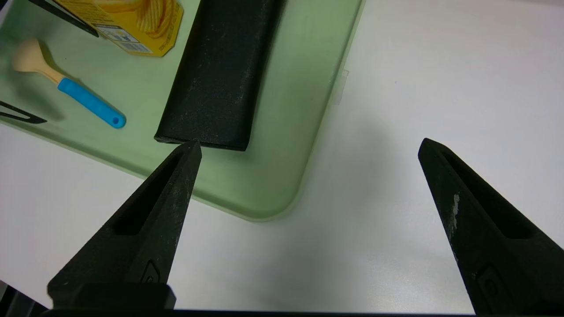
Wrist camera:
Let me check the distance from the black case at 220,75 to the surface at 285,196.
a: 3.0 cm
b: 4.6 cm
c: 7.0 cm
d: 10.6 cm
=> d
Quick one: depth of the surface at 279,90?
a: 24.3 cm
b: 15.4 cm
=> a
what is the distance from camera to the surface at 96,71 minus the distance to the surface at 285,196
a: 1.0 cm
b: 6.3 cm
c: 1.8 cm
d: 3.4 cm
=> b
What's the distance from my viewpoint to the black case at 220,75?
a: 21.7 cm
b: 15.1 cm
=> a
